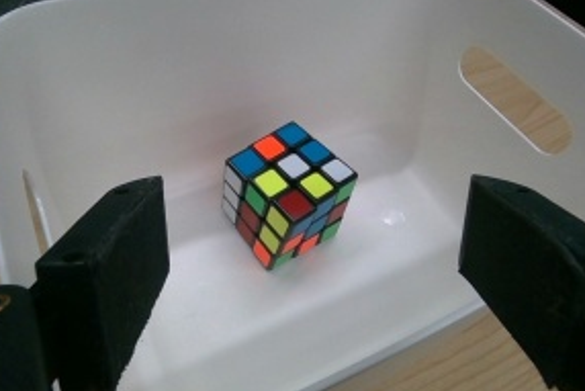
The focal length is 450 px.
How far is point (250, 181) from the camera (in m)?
0.247
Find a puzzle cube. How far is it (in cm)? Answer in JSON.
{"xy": [289, 181], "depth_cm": 25.0}
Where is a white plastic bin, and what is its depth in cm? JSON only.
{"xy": [136, 78], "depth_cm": 23.3}
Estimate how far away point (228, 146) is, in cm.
30.3
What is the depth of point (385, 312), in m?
0.271
